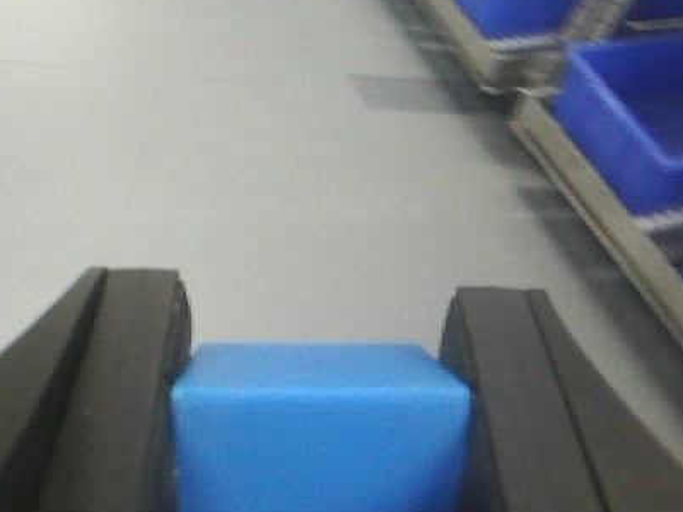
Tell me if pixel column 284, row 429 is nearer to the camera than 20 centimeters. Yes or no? yes
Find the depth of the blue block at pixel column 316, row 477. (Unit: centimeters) Maybe 10.7 centimeters.
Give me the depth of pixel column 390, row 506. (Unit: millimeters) Somewhere near 110 millimeters.
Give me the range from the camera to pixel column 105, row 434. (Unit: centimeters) Looks like 9.0 centimeters.
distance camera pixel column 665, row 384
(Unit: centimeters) I'd estimate 162.9 centimeters.
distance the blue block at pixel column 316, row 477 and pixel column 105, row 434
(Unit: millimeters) It's about 29 millimeters.
